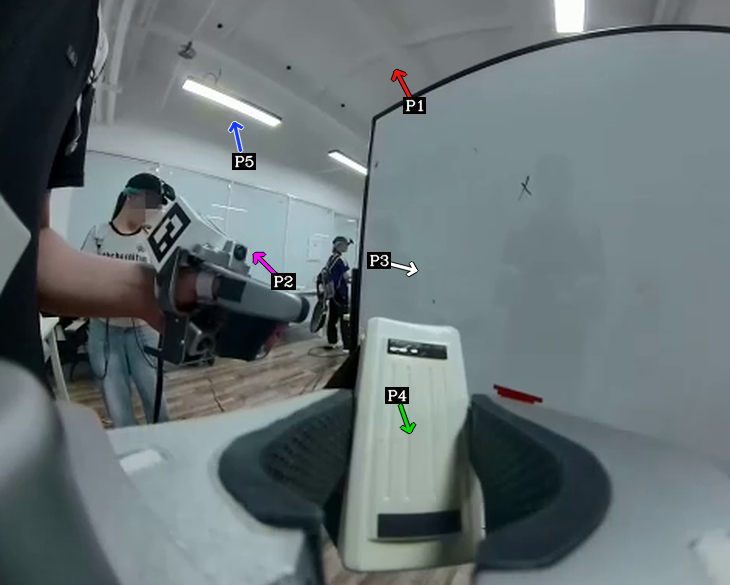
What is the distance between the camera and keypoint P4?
Estimated at 0.09 m.
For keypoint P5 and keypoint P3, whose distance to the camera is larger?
I'd go with keypoint P5.
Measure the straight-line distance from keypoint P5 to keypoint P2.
My estimate is 2.32 m.
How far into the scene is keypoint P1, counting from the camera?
Looks like 2.50 m.
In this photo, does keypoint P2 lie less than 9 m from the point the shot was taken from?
Yes.
